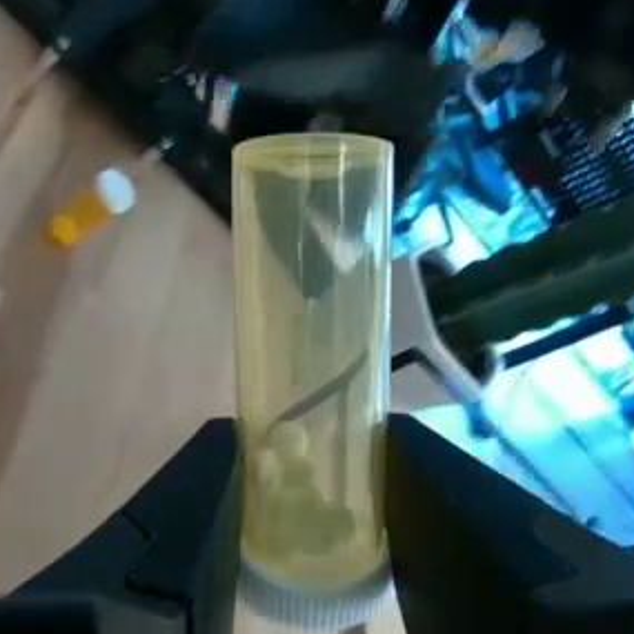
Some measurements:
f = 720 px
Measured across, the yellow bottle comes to 2.3cm.
